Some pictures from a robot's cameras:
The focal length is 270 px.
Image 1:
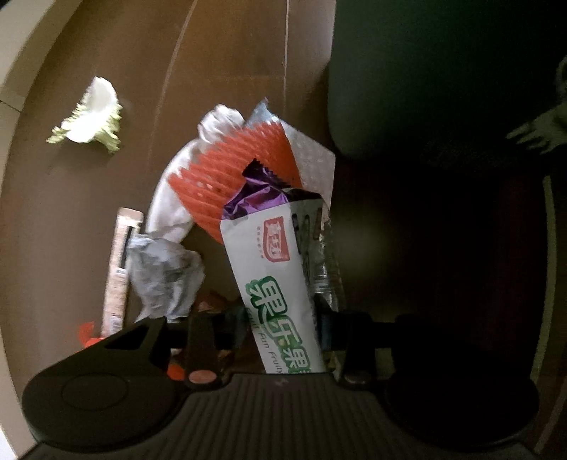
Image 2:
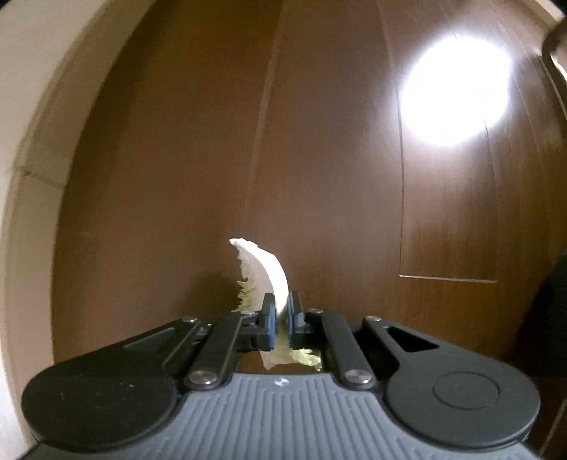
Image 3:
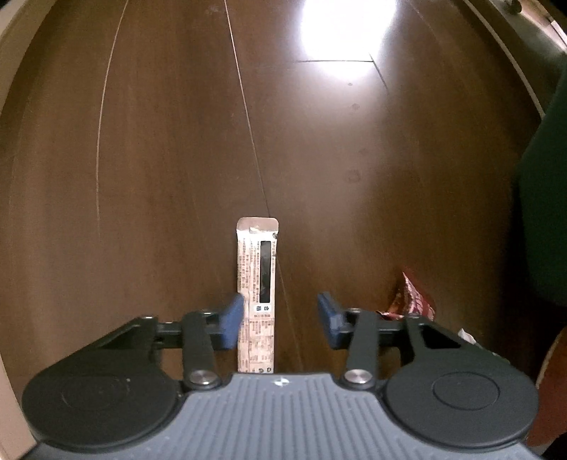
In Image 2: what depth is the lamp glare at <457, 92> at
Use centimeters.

27.0

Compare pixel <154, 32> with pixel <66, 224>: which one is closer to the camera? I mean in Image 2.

pixel <66, 224>

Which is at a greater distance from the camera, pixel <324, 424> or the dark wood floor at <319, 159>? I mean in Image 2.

dark wood floor at <319, 159>

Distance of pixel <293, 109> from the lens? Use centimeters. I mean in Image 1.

25.7

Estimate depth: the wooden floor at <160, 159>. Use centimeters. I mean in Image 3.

17.9

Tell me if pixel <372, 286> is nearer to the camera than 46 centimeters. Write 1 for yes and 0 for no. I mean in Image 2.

1

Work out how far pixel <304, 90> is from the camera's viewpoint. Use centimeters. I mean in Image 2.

25.8

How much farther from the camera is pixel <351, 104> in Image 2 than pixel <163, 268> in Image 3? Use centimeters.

8.7

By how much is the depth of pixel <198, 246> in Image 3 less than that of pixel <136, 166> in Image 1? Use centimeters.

8.2

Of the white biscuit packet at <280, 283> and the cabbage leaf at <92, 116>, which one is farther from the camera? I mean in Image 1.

cabbage leaf

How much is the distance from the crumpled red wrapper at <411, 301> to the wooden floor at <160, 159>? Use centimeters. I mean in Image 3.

21.6

